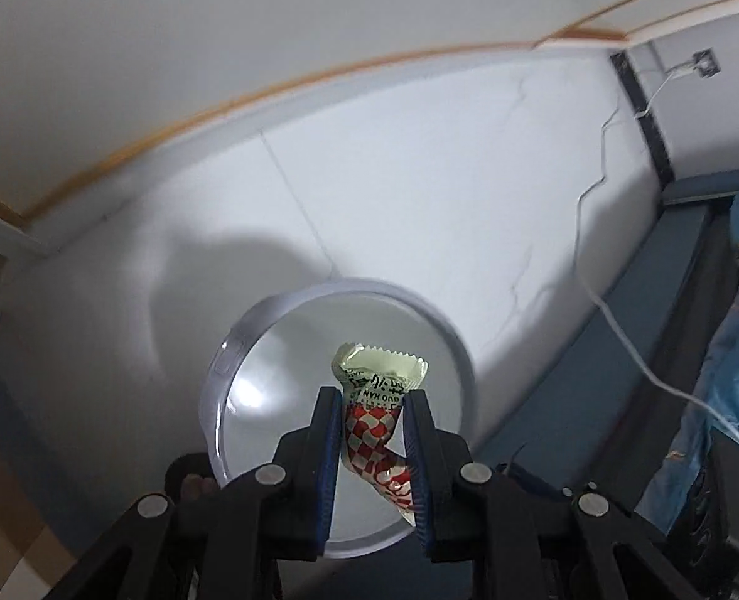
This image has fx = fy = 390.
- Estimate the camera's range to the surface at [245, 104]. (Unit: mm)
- 297mm
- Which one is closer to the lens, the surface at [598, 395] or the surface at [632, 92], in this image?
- the surface at [598, 395]
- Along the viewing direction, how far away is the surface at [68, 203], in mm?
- 239mm
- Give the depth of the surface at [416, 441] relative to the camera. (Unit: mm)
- 88mm
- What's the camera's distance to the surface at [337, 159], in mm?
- 467mm
